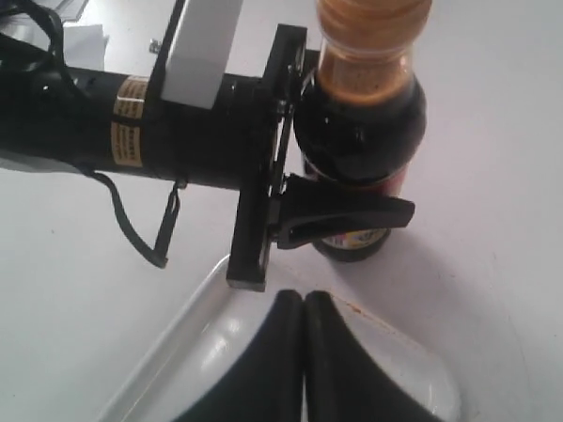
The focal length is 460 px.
(1) How far is the tray at (x=189, y=349) laterally from where the fingertips are?
Solution: Left by 76 millimeters
(2) Move the jaws to point at the cap at (x=371, y=19): how far each way?
Solution: Right by 25 millimeters, up by 76 millimeters
(3) Quick check: fingertips to the bottle at (x=362, y=141), along the approach axis, how far?
Solution: Approx. 104 millimeters
(4) Would a 30 millimeters advance of the TCP along its approach vector fall short of the cap at (x=371, y=19)? Yes or no?
Solution: Yes
(5) Side offset from my fingertips to the bottle at (x=362, y=141)?
Solution: Right by 30 millimeters
(6) How far to go forward till I'm level with the tray at (x=189, y=349)?
Solution: Approx. 176 millimeters
